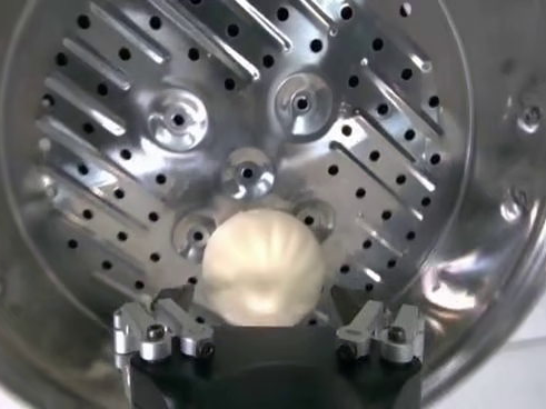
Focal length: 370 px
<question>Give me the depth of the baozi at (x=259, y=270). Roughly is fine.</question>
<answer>23 centimetres</answer>
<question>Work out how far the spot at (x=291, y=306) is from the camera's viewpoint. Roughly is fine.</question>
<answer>23 centimetres</answer>
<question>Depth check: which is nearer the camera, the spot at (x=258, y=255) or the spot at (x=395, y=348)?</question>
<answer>the spot at (x=395, y=348)</answer>
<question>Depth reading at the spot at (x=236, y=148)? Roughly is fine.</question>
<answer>22 centimetres</answer>
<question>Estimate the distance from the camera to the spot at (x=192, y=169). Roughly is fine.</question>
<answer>22 centimetres</answer>
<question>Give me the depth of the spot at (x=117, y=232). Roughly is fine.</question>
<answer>23 centimetres</answer>
